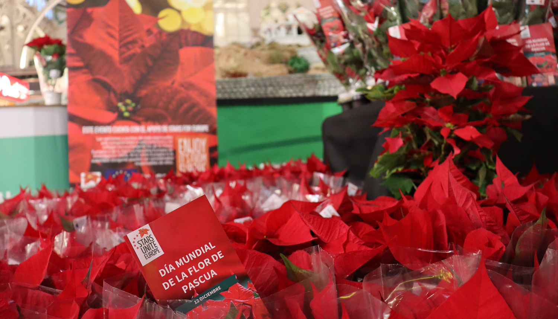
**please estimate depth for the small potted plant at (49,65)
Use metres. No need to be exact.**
About 2.83 m

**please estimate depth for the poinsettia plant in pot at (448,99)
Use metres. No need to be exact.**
About 1.38 m

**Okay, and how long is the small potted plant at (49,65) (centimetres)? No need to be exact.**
About 34 cm

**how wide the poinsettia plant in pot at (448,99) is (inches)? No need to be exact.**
About 14 in

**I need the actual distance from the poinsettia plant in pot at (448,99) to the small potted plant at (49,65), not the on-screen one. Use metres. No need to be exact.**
About 2.12 m

